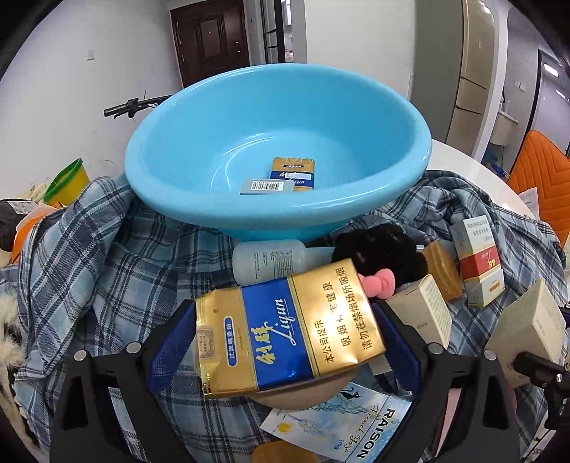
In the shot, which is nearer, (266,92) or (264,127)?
(266,92)

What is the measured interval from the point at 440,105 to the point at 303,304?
73.54 inches

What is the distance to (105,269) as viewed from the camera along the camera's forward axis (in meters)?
0.158

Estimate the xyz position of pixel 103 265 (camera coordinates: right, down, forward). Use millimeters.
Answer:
(-152, 21, 136)

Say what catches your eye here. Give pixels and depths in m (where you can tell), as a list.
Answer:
- light blue basin (178, 185)
- gold cigarette pack (293, 170): 0.254 m
- small grey barcoded box (267, 186): 0.186 m
- clear bottle (267, 260)

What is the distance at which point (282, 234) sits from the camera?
17.5 centimetres

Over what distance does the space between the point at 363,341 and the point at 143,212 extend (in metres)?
0.267

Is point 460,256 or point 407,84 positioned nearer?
point 460,256

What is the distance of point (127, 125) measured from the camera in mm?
1030

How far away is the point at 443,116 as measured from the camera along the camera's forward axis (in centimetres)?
112.7

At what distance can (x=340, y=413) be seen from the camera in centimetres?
9.8

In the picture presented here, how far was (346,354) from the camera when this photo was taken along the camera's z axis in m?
0.085

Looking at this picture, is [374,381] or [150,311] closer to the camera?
[374,381]

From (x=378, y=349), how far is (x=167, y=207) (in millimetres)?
132

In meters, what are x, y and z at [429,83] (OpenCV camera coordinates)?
(1.122, -1.223, 1.087)

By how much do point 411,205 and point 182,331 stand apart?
0.251 metres

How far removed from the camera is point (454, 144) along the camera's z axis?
1.240 meters

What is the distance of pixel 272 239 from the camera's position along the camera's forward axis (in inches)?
7.20
